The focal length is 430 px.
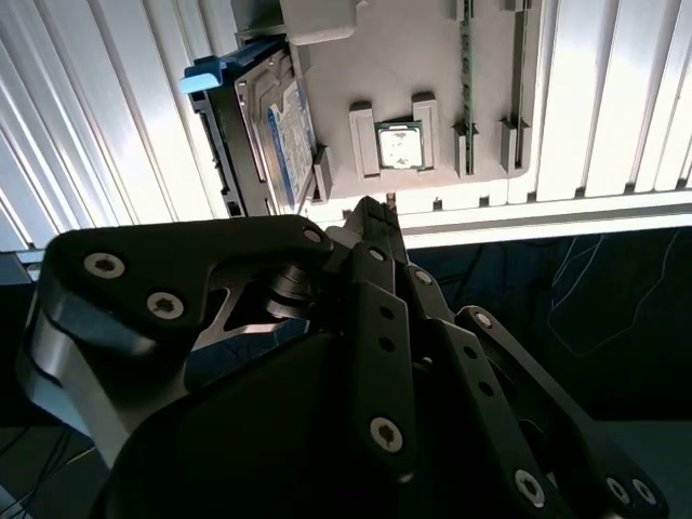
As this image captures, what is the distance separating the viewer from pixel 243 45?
27.1 centimetres

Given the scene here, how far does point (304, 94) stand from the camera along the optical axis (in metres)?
0.309

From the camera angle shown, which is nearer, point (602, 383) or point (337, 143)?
point (337, 143)

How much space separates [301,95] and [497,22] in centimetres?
14.3

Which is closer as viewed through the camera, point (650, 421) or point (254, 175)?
point (254, 175)

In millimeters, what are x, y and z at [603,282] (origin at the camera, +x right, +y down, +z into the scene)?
(851, 83, 1392)

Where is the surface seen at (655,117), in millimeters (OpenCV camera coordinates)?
(238, -107, 323)

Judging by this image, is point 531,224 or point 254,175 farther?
point 531,224

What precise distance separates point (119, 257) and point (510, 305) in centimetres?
150.8

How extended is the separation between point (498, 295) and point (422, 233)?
1136 mm

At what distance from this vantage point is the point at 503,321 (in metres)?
1.489

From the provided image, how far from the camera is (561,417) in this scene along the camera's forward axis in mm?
95

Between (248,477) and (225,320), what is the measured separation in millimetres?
51

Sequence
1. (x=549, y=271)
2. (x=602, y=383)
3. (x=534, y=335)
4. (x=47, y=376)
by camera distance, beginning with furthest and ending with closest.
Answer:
1. (x=602, y=383)
2. (x=534, y=335)
3. (x=549, y=271)
4. (x=47, y=376)

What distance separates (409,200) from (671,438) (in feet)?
6.319

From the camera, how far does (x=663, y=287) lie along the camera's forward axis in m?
1.382

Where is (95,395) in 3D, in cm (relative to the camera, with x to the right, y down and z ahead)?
(-4.2, 2.3, 7.1)

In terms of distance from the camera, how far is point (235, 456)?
6.2 cm

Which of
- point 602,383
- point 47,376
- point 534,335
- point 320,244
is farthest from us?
point 602,383

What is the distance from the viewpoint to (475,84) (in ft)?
1.021

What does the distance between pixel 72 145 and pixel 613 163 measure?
0.453 m

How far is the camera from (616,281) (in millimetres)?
1387

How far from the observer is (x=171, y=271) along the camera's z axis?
0.081m
